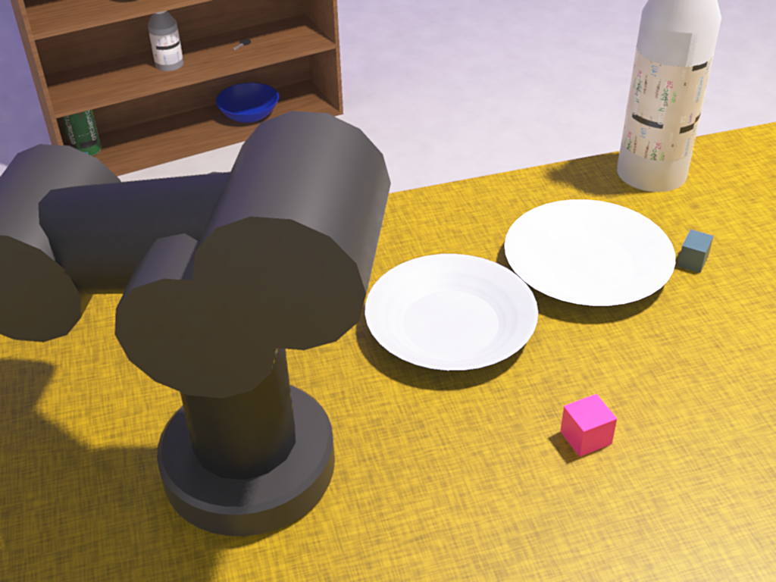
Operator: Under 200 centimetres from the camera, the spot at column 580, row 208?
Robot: yep
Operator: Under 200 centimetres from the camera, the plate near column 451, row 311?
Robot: yep
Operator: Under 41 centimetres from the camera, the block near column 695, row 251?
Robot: nope
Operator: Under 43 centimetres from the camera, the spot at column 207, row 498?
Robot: nope
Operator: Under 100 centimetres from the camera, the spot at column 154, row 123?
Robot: nope
